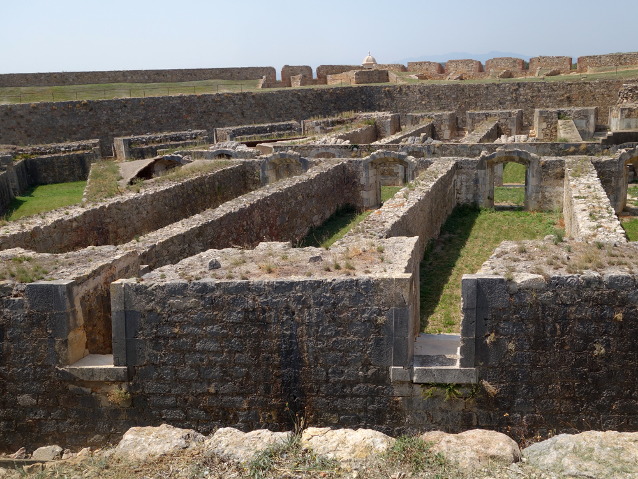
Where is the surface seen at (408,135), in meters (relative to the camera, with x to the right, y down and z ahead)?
(4.06, -4.76, 25.59)

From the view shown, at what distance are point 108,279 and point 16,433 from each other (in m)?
2.06

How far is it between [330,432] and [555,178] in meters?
15.0

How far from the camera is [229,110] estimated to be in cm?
3746

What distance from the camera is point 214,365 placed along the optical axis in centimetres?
635

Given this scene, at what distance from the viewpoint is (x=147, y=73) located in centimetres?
4331

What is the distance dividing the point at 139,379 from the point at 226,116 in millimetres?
32619

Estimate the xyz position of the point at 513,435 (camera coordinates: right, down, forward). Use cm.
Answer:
(210, 212, 604)

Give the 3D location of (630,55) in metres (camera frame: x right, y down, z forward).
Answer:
(22.04, -13.02, 39.32)

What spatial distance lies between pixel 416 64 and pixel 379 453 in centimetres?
4614

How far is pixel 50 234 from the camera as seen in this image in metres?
9.99

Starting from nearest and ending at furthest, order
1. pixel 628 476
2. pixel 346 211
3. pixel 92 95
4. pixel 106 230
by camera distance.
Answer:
pixel 628 476, pixel 106 230, pixel 346 211, pixel 92 95

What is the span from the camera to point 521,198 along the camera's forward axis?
19.1 metres

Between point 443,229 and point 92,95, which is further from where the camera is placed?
point 92,95

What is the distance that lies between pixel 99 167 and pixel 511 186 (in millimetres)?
15058

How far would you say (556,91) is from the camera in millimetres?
36591

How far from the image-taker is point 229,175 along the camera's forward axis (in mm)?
17380

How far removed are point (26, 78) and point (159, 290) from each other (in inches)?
1588

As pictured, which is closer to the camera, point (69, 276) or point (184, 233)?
point (69, 276)

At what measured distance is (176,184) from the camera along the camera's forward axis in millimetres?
14006

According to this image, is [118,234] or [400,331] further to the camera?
[118,234]

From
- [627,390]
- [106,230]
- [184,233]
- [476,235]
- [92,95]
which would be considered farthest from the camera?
[92,95]

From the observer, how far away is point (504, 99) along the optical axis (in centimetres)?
3776
